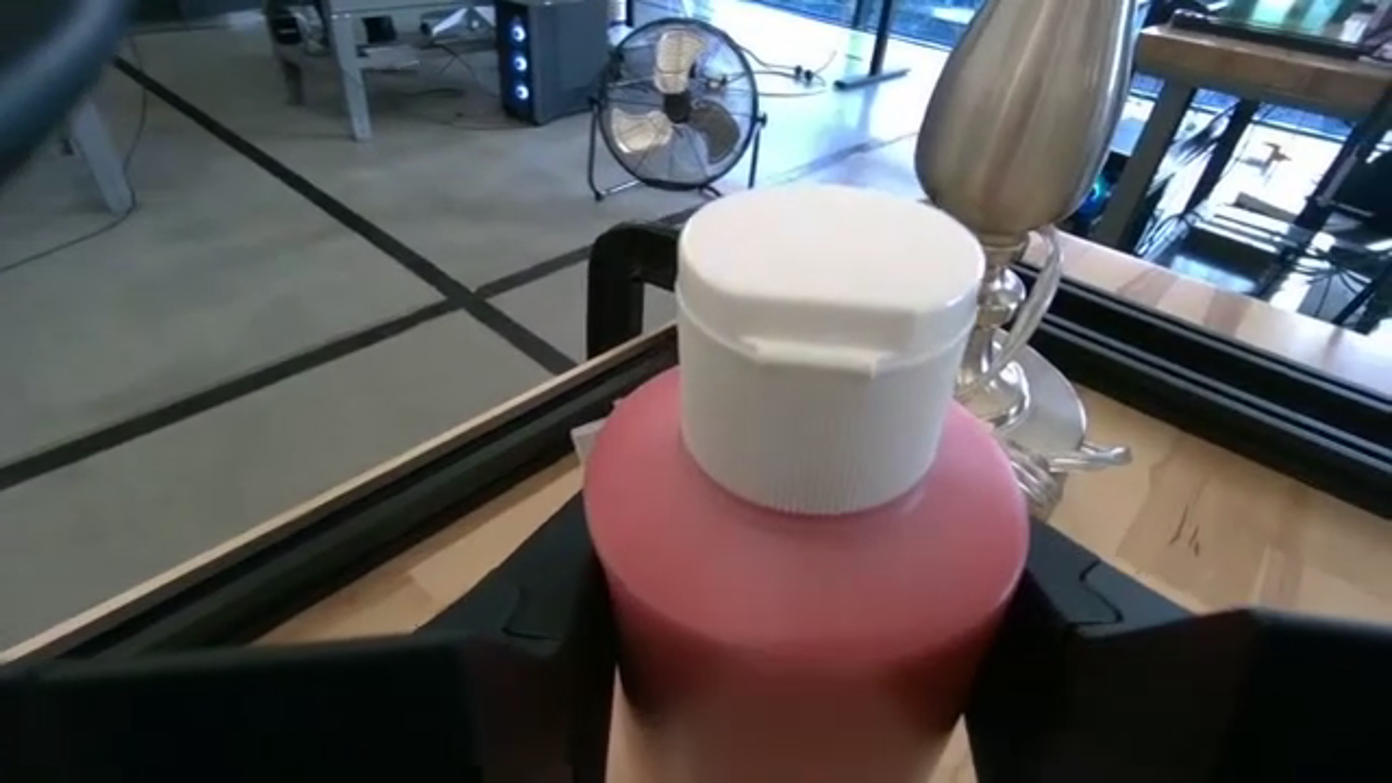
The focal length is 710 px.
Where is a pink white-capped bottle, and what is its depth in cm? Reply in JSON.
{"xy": [805, 503], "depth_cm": 6.6}
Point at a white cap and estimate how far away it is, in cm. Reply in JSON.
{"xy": [829, 272], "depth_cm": 5.9}
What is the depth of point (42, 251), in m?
1.993
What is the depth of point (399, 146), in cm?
280.9
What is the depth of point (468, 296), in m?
1.958
